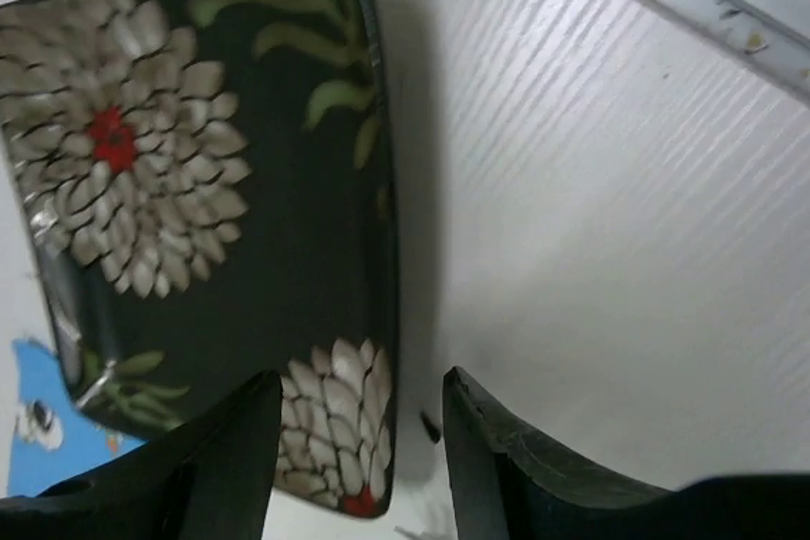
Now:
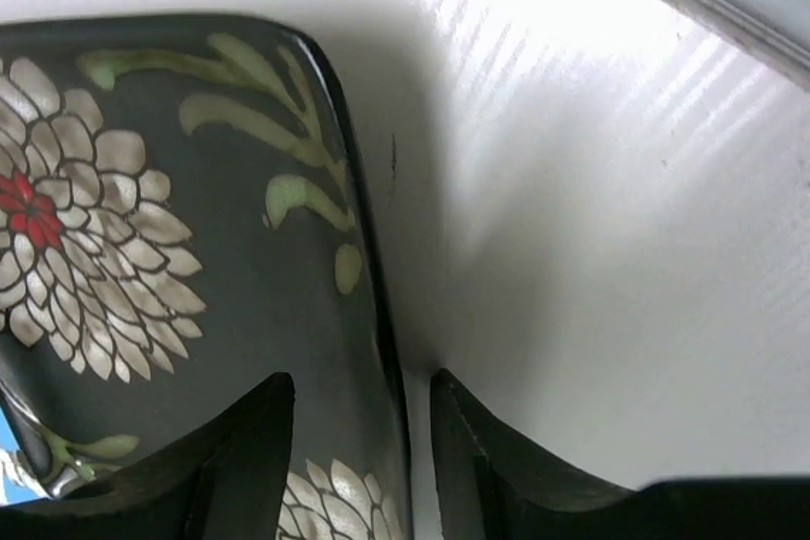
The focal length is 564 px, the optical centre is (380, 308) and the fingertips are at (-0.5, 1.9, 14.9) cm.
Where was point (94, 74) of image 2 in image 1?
[200, 11]
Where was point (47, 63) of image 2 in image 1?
[169, 3]
